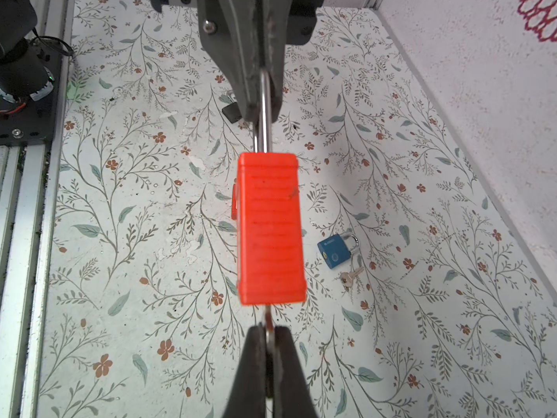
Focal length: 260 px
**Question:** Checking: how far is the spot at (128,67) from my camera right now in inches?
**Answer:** Its depth is about 17.5 inches.

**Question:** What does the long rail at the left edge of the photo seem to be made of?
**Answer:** It seems to be made of metal.

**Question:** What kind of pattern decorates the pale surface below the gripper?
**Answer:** It has a floral pattern of leafy stems and small flowers.

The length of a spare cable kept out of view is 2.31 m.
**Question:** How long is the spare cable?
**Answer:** The spare cable is 2.31 m long.

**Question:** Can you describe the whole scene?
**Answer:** A robot gripper is seen over a pale surface printed with leaves and flowers, with a bright red-orange object in the middle of the view. A small blue padlock and a small dark object lie on the surface. A metal rail runs along the left side.

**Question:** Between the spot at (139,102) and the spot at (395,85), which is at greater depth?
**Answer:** The spot at (395,85), by depth.

